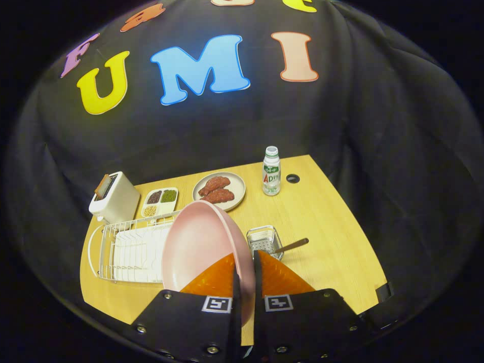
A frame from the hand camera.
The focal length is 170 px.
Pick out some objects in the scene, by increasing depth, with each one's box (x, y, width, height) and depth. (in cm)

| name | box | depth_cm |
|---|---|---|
| white divided tray | [110, 226, 59, 57] | 41.6 |
| white dish rack | [88, 210, 92, 73] | 42.0 |
| white toaster | [89, 171, 51, 53] | 47.3 |
| white bottle | [263, 146, 18, 50] | 49.7 |
| white plate | [140, 187, 39, 30] | 55.6 |
| brown fried chicken drumstick | [201, 188, 34, 16] | 58.1 |
| white plate | [193, 172, 53, 39] | 62.8 |

